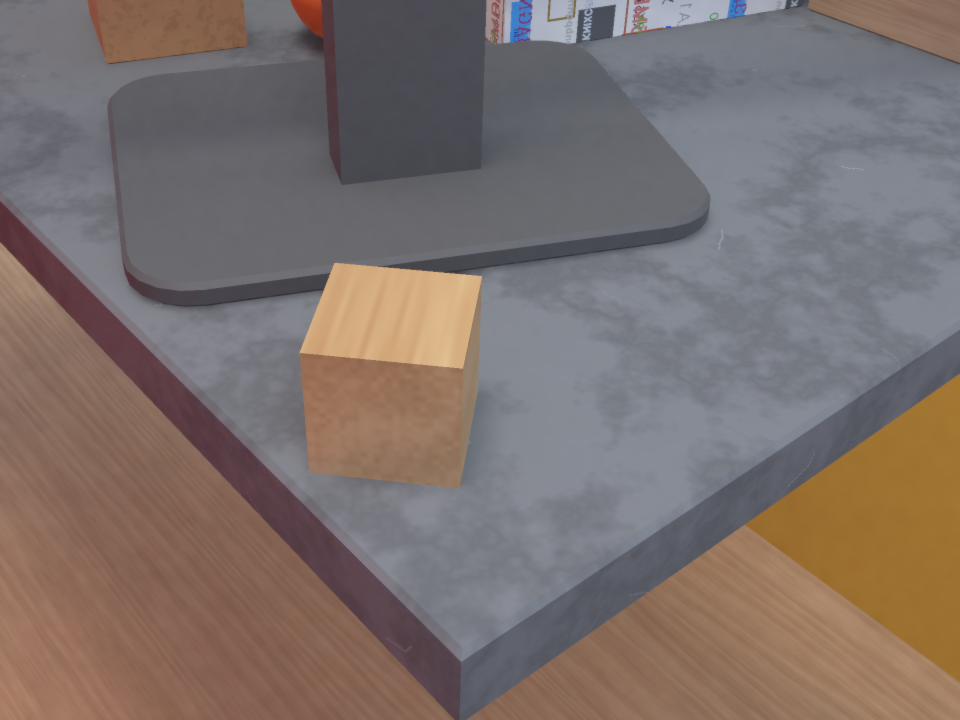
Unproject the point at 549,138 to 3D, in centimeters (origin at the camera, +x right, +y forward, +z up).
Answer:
(2.8, 48.4, 9.0)

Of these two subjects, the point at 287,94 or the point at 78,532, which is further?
the point at 78,532

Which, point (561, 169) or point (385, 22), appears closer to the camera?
point (385, 22)

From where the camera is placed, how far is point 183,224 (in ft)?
1.39

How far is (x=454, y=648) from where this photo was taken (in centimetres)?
29.4

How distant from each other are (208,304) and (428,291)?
10.0 cm

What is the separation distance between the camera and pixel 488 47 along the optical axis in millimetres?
553

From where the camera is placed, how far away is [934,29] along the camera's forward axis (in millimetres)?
579

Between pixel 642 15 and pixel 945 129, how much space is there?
15.8cm

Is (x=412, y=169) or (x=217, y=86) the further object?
(x=217, y=86)

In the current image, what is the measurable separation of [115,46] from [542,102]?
0.20 metres

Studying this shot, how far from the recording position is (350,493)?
334 millimetres

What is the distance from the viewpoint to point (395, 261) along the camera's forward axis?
412 millimetres

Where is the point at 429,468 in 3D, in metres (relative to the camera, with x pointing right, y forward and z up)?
(-0.014, 0.333, -0.031)

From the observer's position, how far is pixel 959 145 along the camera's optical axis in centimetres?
51.1

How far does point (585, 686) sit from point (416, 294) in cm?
101.3

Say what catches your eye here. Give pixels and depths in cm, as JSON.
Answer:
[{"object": "block", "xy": [392, 374], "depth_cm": 31.4}]

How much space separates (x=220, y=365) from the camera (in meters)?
0.38
